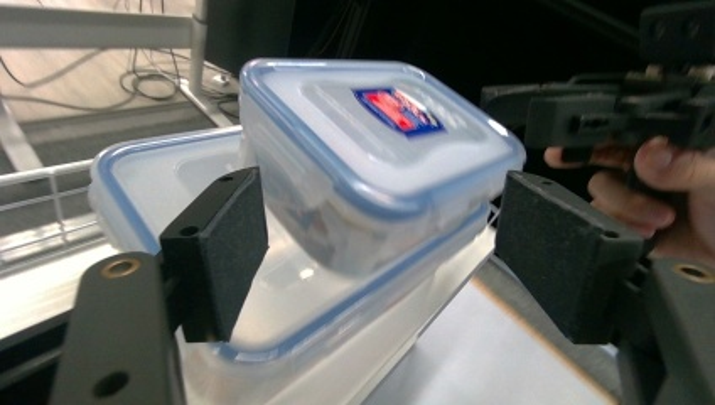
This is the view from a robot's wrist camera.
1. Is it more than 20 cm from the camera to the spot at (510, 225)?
nope
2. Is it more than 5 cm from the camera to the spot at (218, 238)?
yep
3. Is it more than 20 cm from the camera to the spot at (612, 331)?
nope
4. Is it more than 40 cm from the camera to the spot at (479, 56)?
yep
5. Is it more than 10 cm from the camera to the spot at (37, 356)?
nope
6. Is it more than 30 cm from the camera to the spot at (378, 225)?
nope
